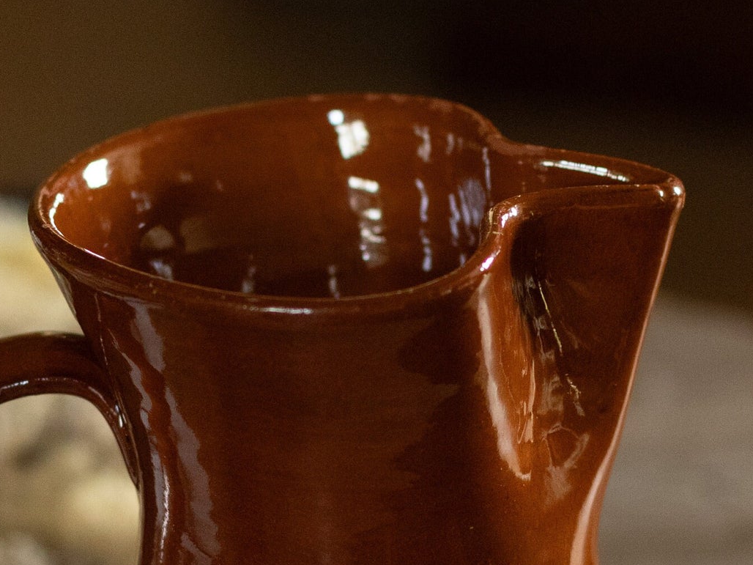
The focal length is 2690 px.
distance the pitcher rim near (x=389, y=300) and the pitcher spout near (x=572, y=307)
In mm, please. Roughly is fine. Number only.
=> 54
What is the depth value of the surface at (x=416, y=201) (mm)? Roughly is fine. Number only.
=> 564
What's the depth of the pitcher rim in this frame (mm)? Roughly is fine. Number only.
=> 458
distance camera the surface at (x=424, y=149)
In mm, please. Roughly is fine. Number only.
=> 559
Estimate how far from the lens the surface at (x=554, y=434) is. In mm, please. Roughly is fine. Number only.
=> 503
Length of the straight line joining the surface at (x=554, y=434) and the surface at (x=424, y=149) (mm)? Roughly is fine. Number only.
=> 87
